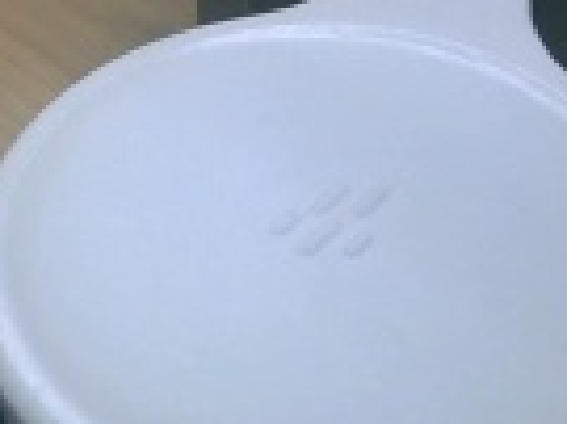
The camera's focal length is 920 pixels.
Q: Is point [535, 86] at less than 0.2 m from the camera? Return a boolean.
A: true
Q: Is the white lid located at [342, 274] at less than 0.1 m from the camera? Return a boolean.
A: true
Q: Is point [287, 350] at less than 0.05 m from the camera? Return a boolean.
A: false
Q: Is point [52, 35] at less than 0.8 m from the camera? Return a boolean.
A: true
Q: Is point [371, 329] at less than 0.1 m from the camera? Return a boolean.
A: true
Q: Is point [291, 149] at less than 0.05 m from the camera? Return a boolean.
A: false
